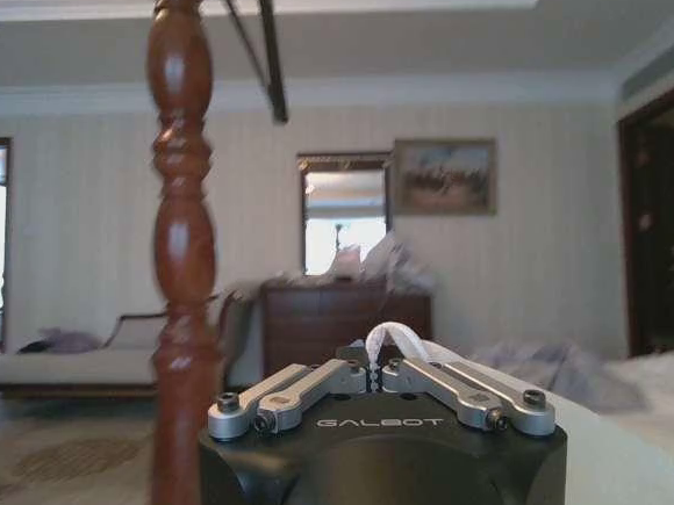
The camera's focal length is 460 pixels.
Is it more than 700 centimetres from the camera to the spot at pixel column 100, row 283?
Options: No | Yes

No

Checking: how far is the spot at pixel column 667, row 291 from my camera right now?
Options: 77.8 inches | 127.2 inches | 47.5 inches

127.2 inches

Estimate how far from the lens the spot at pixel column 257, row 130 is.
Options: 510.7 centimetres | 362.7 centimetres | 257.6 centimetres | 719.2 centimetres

362.7 centimetres

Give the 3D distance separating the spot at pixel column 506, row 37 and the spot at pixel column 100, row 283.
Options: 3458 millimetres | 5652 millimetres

3458 millimetres

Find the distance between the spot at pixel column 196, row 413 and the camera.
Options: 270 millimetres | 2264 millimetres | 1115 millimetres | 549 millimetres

549 millimetres

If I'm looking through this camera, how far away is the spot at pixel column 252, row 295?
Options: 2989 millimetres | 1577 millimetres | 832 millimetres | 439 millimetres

2989 millimetres

